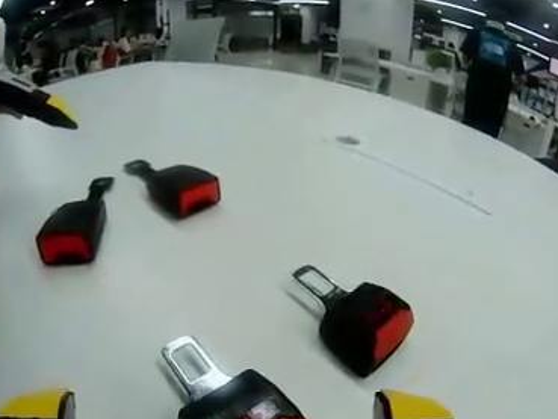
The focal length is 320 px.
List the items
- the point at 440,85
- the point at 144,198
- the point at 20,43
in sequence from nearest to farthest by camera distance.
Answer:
the point at 144,198
the point at 440,85
the point at 20,43

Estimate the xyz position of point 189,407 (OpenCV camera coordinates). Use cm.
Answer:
(-3.8, 9.0, 12.1)

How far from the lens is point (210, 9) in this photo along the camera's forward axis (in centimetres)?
542.0

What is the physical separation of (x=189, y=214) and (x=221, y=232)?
0.043 metres

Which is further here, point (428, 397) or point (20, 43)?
point (20, 43)

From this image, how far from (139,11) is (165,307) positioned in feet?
22.409

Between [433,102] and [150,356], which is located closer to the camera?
[150,356]

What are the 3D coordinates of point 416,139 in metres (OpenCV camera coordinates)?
(0.281, -0.145, 0.596)

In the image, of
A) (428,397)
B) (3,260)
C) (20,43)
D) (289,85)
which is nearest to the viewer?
(428,397)

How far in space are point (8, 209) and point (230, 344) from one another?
1.087 feet

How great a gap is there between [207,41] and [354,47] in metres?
2.035

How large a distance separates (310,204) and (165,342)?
0.676 feet

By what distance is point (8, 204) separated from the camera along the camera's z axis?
298 mm

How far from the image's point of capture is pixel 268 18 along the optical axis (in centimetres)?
540.2

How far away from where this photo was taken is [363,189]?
374mm

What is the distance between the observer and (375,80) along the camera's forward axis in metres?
2.938

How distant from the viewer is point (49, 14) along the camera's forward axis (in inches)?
165.61

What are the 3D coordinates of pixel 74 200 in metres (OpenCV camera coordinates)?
(-0.229, -0.017, 0.311)

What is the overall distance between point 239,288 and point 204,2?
22.236ft

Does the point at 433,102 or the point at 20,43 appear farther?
the point at 20,43

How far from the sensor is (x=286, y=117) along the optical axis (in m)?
0.616

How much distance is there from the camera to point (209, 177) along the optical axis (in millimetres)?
303

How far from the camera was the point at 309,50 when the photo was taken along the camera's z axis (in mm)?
5186
